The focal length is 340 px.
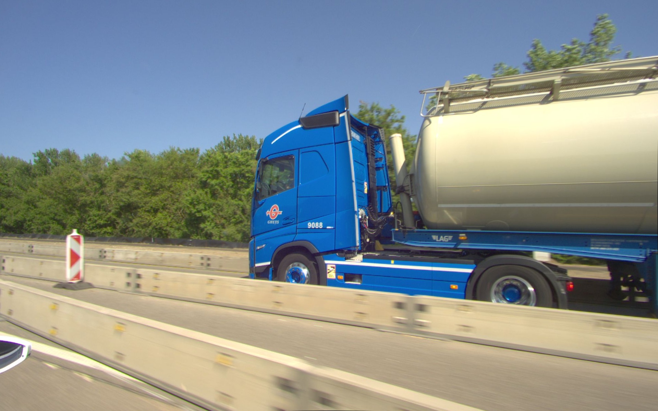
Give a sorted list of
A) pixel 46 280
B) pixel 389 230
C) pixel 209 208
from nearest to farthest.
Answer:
pixel 389 230, pixel 46 280, pixel 209 208

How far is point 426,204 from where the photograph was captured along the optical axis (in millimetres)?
6731

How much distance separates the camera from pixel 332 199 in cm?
638

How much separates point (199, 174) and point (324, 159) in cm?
2389

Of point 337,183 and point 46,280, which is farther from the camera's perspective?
point 46,280

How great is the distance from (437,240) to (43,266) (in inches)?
391

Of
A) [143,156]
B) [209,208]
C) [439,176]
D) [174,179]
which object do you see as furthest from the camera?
[143,156]

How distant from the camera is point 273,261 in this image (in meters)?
6.95

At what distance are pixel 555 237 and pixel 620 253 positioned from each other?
0.82 meters

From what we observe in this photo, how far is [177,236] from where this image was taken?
27617mm

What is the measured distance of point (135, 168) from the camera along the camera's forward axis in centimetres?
3399

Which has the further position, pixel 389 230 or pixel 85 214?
pixel 85 214

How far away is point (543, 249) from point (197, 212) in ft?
78.8

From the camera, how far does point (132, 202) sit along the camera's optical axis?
31511 mm

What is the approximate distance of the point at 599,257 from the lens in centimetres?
499

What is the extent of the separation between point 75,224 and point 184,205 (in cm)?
1417

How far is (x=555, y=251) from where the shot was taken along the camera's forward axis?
5.24 m

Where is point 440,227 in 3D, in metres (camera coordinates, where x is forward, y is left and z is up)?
(5.90, -1.95, -0.27)

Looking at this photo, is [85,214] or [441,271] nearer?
[441,271]

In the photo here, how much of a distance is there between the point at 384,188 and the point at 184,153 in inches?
1081

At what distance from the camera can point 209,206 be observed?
27450 mm

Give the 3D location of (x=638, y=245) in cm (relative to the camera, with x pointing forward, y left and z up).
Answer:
(488, -448, -48)

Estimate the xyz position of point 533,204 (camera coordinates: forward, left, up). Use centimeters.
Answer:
(512, -310, 10)
